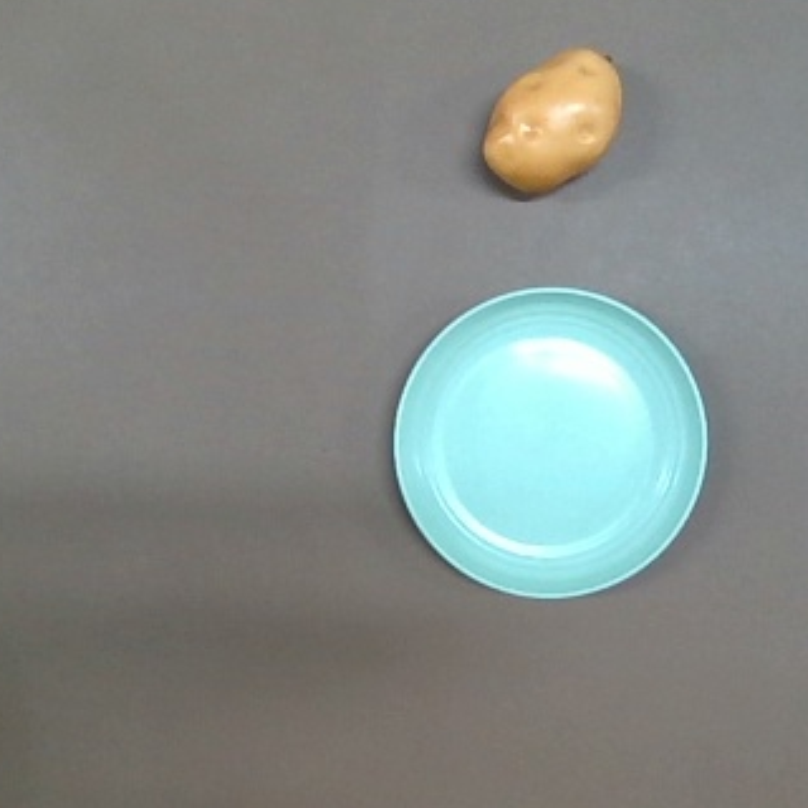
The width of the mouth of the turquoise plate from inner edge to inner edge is 184mm.
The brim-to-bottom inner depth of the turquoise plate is 14mm.
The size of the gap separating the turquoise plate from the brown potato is 58mm.
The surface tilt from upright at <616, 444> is 87 degrees.
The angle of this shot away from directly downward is 7 degrees.
